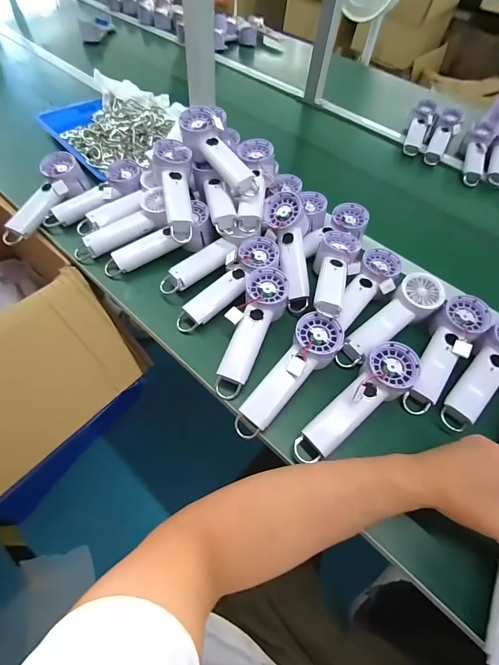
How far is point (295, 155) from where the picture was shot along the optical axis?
3.767ft

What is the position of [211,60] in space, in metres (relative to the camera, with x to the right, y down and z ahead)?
(-0.075, -0.534, 0.631)

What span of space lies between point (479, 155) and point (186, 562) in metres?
1.056

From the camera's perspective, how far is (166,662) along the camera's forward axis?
20.4 cm

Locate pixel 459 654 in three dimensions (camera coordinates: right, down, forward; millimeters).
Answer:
(286, 438, 443)

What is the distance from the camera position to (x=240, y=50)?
1.262 meters

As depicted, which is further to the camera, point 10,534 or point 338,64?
point 338,64

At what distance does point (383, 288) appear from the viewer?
0.507 metres

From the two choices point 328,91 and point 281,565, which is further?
point 328,91

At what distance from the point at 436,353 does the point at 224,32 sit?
4.570 ft

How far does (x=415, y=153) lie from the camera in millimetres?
838

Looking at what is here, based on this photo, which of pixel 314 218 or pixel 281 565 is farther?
pixel 314 218

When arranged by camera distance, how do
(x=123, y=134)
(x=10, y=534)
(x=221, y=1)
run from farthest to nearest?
(x=221, y=1) → (x=10, y=534) → (x=123, y=134)

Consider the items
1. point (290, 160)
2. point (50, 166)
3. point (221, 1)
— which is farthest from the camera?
point (221, 1)

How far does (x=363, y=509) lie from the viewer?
330 millimetres

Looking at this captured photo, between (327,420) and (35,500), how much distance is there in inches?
39.21

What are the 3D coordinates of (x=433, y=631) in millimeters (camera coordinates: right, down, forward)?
(266, 431, 469)

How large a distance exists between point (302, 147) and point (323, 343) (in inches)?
37.63

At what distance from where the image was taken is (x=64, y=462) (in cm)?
101.5

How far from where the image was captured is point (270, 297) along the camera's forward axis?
47.2 cm

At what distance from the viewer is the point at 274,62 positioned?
1273 mm

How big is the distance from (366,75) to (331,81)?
0.159m

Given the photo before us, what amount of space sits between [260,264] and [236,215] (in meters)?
0.089
